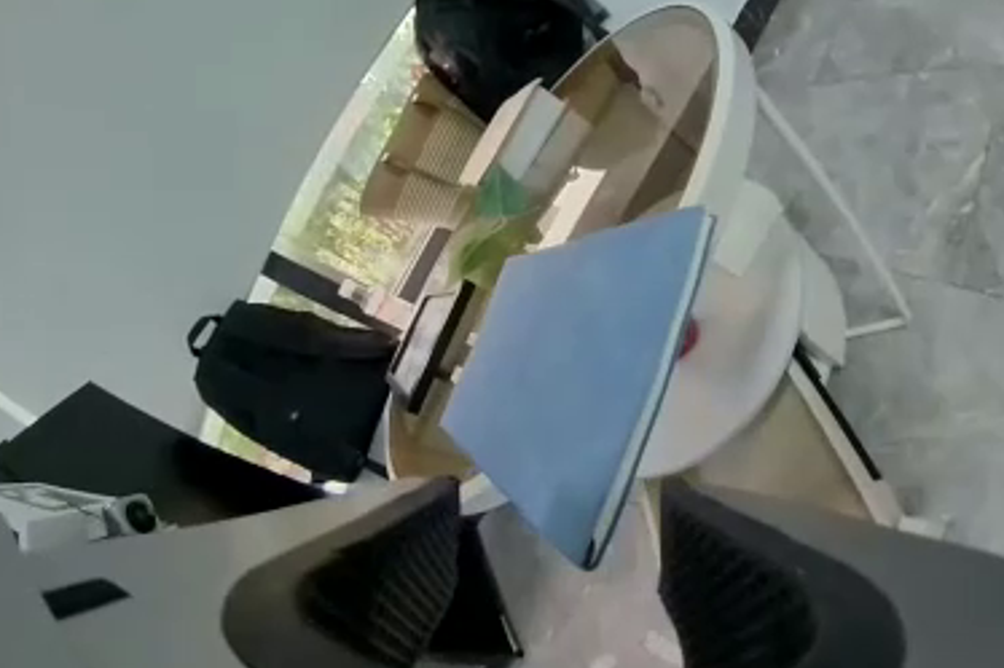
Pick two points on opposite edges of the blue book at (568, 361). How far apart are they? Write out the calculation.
Actual span ≈ 12.9 cm
Edge pixels: (517, 509), (615, 228)
Span in pixels = √((615 - 517)² + (509 - 228)²) = 298 px
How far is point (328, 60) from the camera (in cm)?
87.3
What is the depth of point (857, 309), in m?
0.515
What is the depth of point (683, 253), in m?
0.156
